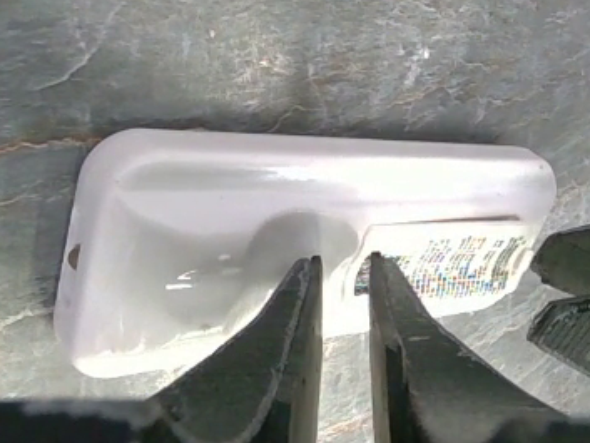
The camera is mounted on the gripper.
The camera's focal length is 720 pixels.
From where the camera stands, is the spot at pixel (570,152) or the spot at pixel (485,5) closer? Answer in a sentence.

The nearer to the camera, of the spot at pixel (570,152) and the spot at pixel (485,5), is the spot at pixel (485,5).

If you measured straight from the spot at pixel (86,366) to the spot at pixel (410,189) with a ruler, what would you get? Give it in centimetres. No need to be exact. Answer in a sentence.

The spot at pixel (410,189) lies at a distance from the spot at pixel (86,366) of about 8 cm.

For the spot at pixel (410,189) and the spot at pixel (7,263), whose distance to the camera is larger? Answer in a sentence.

Given the spot at pixel (410,189) and the spot at pixel (7,263), the farther one from the lens is the spot at pixel (410,189).

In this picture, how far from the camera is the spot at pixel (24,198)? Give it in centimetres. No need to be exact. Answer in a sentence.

Along the camera's viewing axis, the spot at pixel (24,198) is 13 cm out.

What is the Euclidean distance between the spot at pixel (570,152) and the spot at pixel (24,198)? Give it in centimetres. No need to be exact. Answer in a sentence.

The distance separating the spot at pixel (570,152) and the spot at pixel (24,198) is roughly 17 cm.

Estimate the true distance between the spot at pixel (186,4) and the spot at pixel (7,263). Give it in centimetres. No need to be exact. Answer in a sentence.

The estimated distance from the spot at pixel (7,263) to the spot at pixel (186,4) is 6 cm.

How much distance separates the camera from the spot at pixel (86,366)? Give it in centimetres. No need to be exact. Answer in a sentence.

From the lens, the spot at pixel (86,366) is about 13 cm away.

